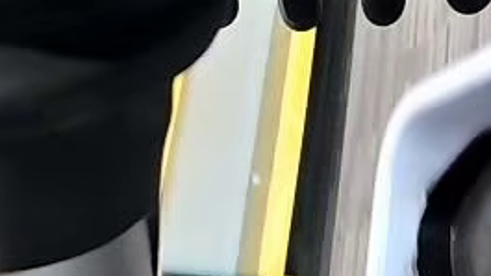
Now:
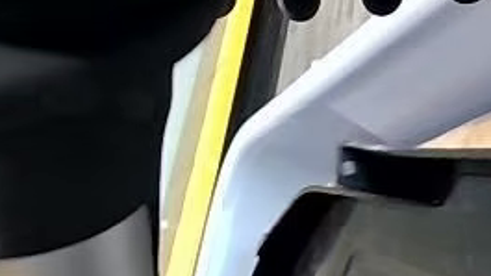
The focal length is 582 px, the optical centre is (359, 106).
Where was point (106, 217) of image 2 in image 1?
on the gripper
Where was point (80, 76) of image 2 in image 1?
on the gripper
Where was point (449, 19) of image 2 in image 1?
out of view
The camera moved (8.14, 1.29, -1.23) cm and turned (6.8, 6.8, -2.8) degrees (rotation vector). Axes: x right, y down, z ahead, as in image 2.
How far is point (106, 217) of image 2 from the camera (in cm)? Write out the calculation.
Match in image 1: it moves with the camera, so can't triangulate
Estimated depth ~ 6.7 cm
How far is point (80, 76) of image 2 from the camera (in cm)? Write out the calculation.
Match in image 1: it moves with the camera, so can't triangulate
Estimated depth ~ 5.6 cm
